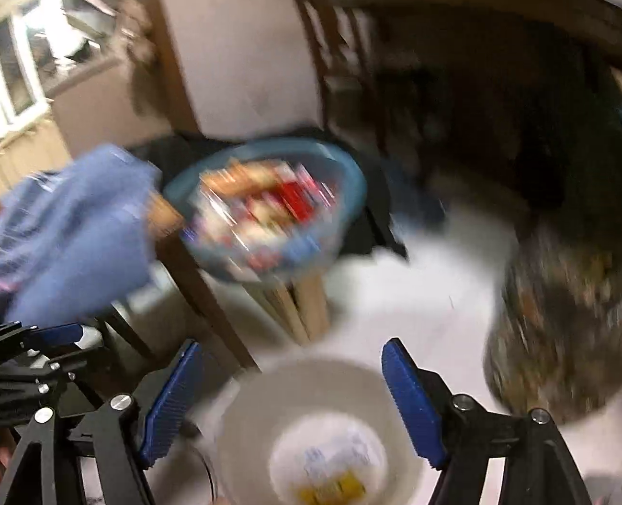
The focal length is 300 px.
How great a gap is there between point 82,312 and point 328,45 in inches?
60.97

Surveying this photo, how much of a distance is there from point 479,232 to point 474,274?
0.668ft

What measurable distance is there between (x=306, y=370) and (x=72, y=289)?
0.991 ft

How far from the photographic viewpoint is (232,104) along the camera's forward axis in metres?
1.15

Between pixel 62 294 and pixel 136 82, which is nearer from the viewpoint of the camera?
pixel 62 294

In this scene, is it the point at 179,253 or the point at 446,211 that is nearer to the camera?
the point at 179,253

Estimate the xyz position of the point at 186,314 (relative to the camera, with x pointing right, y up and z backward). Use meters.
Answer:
(-0.351, -0.176, -0.771)

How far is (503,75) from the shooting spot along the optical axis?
1.389 ft

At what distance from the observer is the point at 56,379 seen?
0.12 meters

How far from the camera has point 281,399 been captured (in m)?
0.40

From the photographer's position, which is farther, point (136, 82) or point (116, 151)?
point (136, 82)

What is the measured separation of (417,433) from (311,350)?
59.8 centimetres

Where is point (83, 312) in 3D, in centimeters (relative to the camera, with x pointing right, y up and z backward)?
(-21.8, -5.6, -21.6)

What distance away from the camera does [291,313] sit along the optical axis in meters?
0.56

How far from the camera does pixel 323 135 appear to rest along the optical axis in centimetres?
122.4

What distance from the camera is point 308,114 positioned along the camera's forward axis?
144.0 centimetres

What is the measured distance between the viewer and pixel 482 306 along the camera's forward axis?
2.176 ft

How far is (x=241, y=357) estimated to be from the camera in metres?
0.49

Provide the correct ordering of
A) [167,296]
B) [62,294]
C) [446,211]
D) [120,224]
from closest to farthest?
[62,294]
[120,224]
[167,296]
[446,211]

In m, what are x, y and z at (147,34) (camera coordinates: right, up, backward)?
(-0.632, 0.891, -0.800)

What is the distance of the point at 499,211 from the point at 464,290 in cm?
45.2

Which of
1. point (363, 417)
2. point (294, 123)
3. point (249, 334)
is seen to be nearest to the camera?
point (363, 417)

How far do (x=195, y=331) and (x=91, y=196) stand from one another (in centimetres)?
50.1
